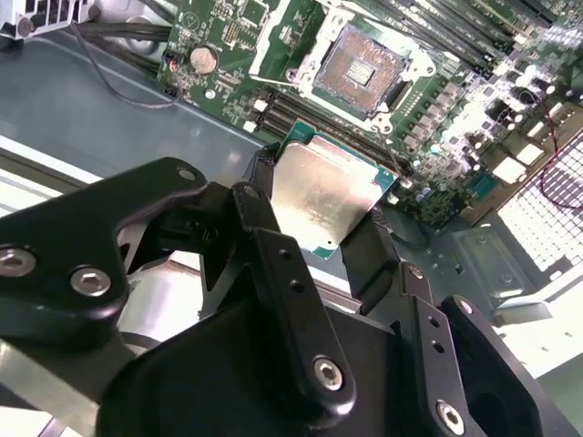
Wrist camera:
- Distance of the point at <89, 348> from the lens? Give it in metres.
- About 0.062 metres
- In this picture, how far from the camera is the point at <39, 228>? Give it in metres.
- About 0.069 metres
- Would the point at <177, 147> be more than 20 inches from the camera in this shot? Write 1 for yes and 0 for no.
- 0
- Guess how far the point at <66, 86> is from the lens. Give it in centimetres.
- About 24.3 centimetres
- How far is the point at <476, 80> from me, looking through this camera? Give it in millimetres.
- About 287 millimetres
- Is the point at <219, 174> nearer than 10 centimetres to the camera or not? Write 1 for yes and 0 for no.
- 0
